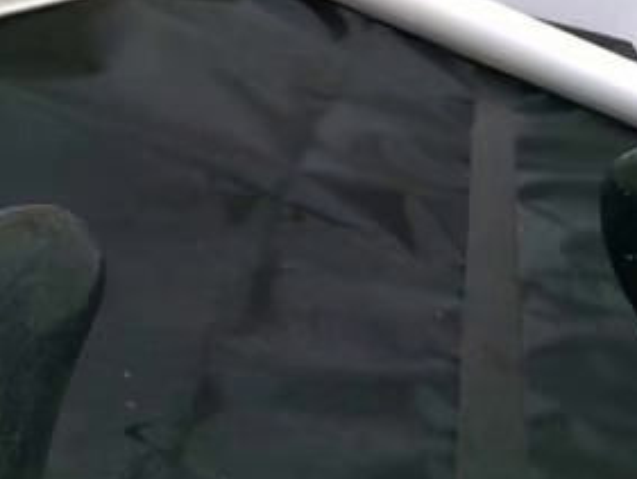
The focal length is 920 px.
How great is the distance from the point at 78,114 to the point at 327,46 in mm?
152

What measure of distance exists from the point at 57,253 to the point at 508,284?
0.761 ft

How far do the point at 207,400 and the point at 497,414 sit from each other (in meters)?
0.08

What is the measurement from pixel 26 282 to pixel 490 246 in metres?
0.25

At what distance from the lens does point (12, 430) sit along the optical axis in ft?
0.25

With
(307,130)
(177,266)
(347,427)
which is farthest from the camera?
(307,130)

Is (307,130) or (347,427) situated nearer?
(347,427)

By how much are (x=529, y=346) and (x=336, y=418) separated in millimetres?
72

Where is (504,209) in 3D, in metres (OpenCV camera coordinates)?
(0.068, -0.011, 0.344)

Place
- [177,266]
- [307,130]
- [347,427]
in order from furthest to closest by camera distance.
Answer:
[307,130] > [177,266] > [347,427]

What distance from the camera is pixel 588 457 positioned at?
244 mm

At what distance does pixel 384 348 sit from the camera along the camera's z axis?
26.3cm

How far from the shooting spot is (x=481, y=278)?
0.990 ft

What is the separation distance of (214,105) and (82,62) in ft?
0.18

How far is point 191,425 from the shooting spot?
22.4cm

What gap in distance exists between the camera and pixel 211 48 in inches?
15.72

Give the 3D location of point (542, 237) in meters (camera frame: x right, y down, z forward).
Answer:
(0.079, -0.001, 0.331)

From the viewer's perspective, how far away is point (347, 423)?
23.7 cm

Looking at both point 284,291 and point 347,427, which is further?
point 284,291

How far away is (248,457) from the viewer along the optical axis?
22.0 centimetres

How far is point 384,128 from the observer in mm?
379

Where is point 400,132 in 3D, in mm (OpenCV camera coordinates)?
(33, -44, 379)
